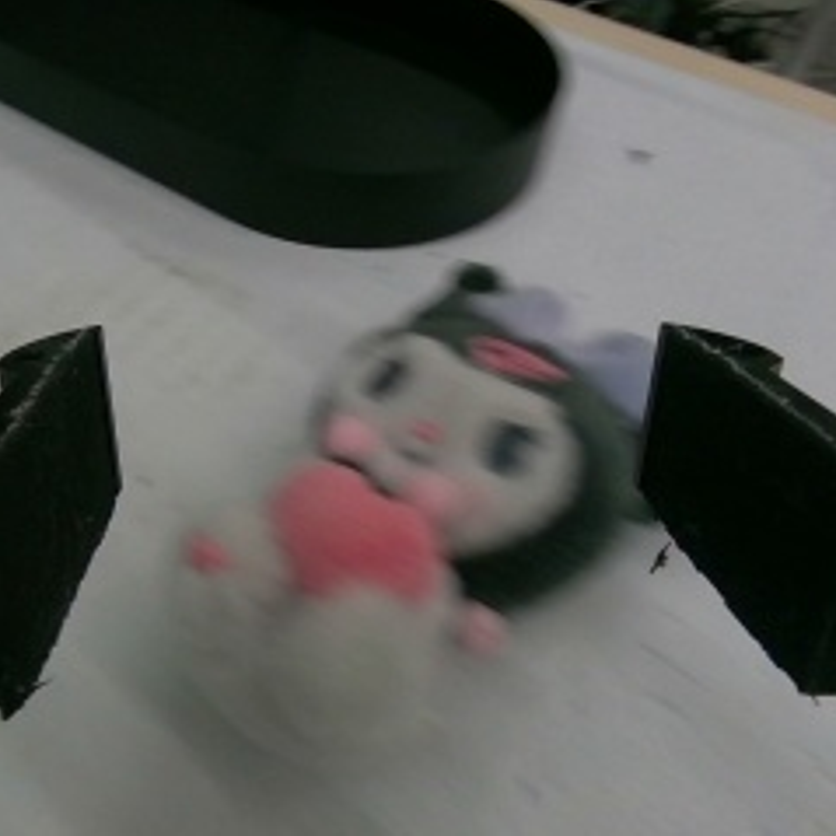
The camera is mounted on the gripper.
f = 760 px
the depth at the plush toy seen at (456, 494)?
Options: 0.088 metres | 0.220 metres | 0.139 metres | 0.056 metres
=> 0.139 metres
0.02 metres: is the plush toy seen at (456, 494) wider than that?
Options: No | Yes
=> Yes
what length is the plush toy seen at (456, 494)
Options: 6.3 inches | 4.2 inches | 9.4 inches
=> 4.2 inches
